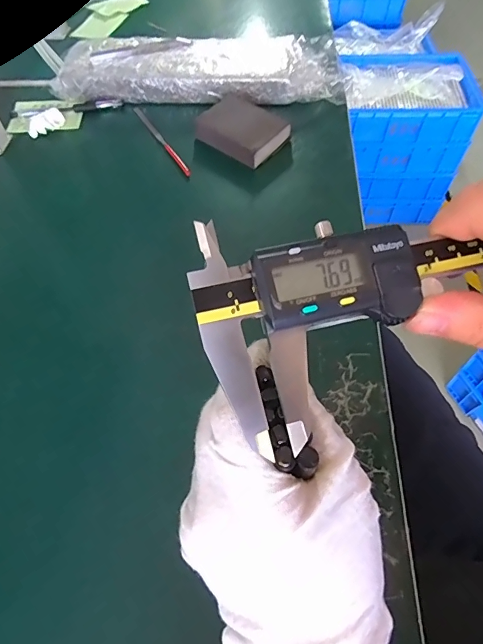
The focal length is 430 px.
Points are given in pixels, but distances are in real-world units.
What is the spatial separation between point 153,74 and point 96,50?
96 millimetres

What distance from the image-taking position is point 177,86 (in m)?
0.534

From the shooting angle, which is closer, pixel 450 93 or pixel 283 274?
pixel 283 274

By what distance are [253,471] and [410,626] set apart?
0.677 feet

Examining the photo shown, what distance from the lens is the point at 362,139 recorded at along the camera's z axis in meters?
1.137

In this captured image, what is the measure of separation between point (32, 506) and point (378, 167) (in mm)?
1156

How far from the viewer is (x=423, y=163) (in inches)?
47.19

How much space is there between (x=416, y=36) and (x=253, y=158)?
120.0cm

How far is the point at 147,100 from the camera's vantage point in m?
0.550

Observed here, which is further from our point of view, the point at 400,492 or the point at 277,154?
the point at 277,154

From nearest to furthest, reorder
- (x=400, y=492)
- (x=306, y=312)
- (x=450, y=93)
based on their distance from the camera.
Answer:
1. (x=306, y=312)
2. (x=400, y=492)
3. (x=450, y=93)

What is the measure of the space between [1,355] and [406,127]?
1.084m

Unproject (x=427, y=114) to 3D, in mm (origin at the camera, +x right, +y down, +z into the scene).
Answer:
(464, -516, 1062)

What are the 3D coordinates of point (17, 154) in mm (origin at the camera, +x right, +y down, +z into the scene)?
(-283, -211, 537)

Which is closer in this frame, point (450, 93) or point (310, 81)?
point (310, 81)

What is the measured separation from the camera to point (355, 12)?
1.383 meters

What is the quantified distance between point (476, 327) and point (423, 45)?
156.5cm

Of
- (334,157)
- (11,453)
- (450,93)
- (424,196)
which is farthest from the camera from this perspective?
(424,196)

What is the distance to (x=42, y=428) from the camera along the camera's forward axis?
0.664m

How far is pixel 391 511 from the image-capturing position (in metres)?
0.296

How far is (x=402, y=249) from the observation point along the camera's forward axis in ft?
0.509

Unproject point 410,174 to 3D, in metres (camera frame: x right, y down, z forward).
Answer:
(0.486, -0.425, 1.225)

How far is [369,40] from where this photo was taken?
1.313m
